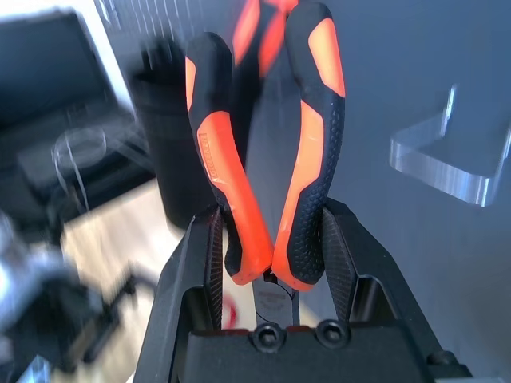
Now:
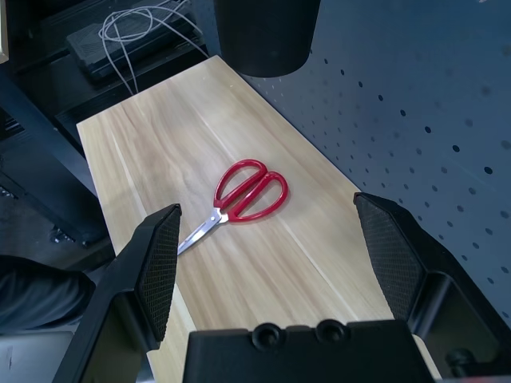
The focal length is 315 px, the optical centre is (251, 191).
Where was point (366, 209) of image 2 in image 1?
on the gripper
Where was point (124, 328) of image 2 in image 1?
on the gripper
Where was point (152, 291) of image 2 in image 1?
on the gripper
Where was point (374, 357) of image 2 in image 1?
on the gripper
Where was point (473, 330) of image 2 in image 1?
on the gripper
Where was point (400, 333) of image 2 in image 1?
on the gripper
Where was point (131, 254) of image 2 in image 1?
on the gripper
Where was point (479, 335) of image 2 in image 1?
on the gripper
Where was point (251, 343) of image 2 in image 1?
on the gripper
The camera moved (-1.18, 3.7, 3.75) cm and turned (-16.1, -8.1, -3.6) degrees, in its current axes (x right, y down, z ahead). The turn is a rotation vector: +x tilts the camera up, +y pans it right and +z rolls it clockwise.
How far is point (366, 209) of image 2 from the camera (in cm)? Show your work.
Match in image 1: it moves with the camera, so can't triangulate
Depth by eye ≈ 12.2 cm
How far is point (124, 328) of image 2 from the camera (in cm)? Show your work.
Match in image 1: it moves with the camera, so can't triangulate
Depth by eye ≈ 8.2 cm
